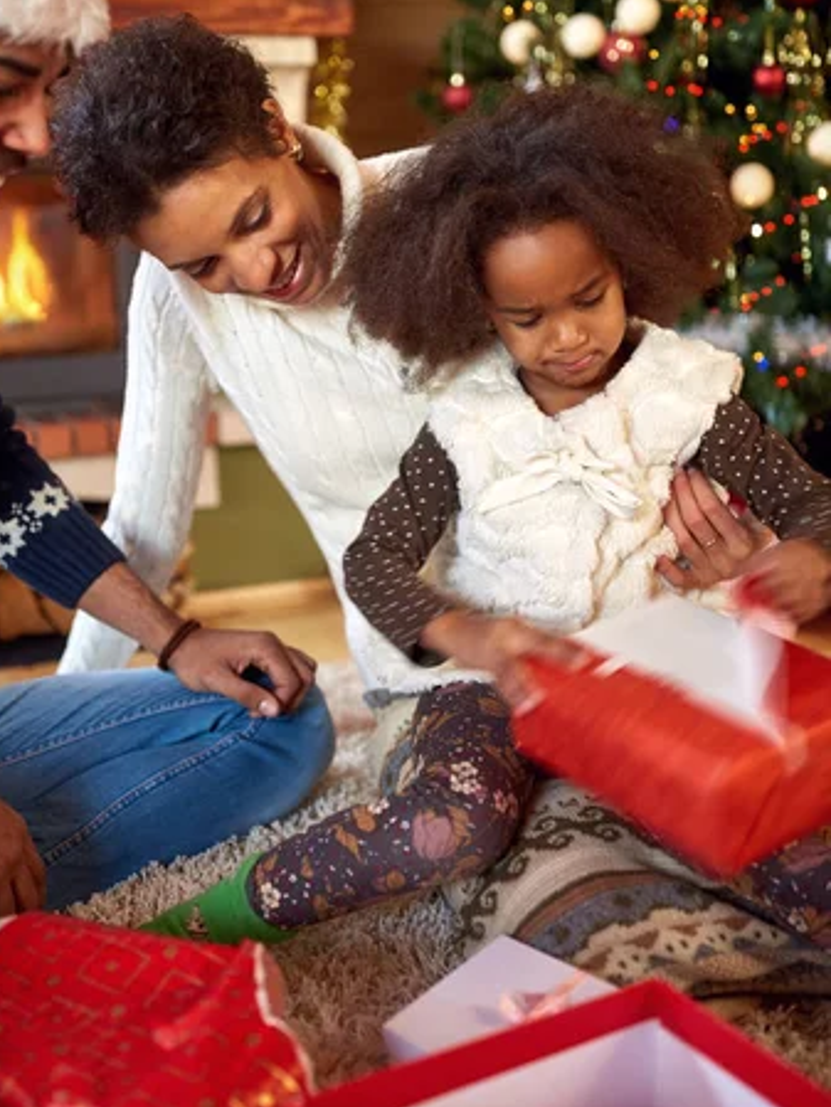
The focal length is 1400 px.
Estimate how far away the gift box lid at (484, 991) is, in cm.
115.1
